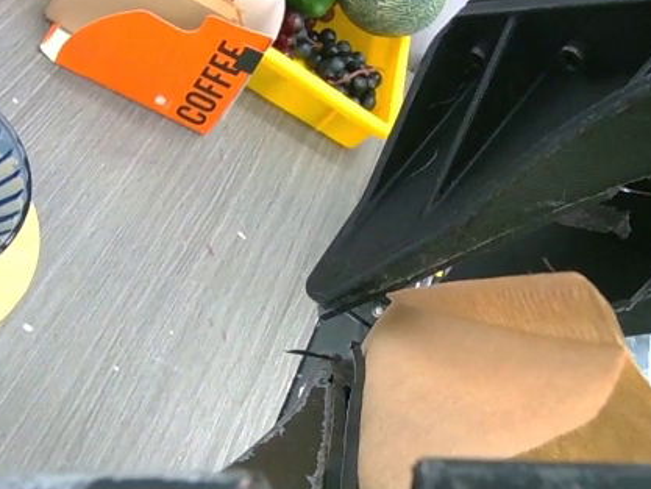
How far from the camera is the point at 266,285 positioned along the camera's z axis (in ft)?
1.752

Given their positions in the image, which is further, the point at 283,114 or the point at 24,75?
the point at 283,114

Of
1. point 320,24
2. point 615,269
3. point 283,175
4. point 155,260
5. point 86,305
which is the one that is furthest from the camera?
point 320,24

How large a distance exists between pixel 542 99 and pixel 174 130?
0.450 m

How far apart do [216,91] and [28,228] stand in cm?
24.7

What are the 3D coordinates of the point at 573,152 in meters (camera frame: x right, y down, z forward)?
(0.045, -0.017, 0.109)

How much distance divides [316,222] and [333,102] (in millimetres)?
112

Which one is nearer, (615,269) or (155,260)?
(615,269)

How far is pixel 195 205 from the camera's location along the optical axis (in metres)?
0.527

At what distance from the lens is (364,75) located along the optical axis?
63.7cm

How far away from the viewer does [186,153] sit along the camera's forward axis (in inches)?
21.28

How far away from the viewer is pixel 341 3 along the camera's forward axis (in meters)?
0.639

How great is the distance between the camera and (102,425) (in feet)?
1.365

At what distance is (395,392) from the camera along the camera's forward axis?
108mm

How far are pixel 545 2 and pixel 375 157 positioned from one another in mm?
554

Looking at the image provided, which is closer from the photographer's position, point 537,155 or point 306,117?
point 537,155

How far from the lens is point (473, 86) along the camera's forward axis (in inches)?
5.98

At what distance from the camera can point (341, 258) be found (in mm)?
149

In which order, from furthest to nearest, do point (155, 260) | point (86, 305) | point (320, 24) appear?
point (320, 24), point (155, 260), point (86, 305)

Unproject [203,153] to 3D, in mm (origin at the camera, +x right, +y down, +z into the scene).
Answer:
(-105, -78, 551)

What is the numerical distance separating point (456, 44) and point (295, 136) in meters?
0.475

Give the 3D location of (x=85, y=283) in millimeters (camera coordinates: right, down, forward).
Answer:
(-170, 28, 449)

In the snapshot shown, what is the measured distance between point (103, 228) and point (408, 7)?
0.357 meters
